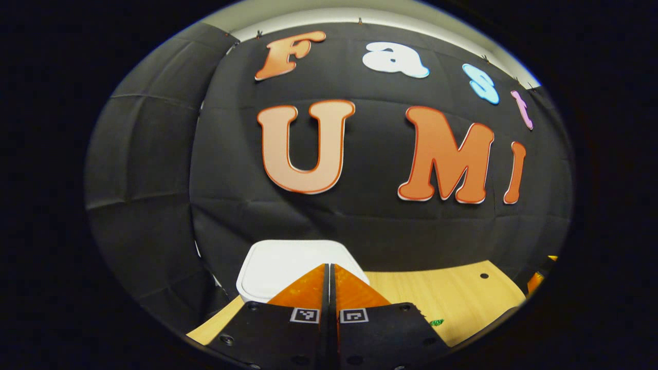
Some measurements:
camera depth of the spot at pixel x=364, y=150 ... 0.458 meters.
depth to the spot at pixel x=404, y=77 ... 0.391 meters.
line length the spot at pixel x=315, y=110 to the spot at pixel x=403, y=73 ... 0.346 meters.
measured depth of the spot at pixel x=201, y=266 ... 0.486 meters.
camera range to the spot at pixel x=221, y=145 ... 0.505 meters.
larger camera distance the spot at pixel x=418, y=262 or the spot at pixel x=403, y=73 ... The spot at pixel x=418, y=262.
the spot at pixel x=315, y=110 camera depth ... 0.452 meters.
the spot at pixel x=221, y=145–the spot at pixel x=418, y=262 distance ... 0.923 meters.
